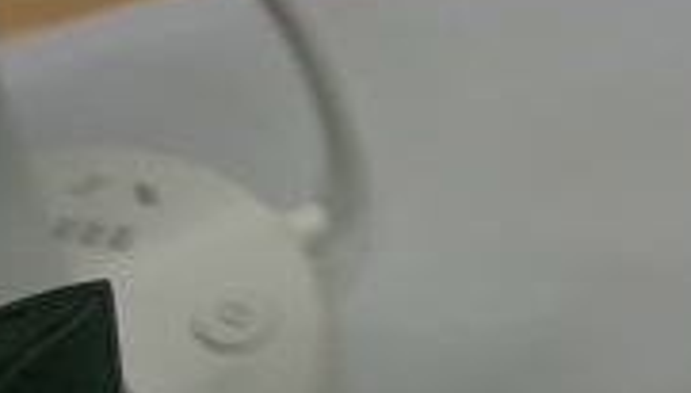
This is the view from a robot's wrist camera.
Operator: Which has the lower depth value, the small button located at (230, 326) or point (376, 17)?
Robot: the small button located at (230, 326)
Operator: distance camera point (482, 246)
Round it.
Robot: 23cm
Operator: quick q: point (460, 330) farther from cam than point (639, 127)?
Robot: no
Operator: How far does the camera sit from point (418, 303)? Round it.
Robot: 22cm
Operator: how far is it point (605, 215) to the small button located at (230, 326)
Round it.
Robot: 12cm
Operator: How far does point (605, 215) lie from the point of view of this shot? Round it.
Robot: 24cm
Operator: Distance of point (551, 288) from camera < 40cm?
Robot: yes
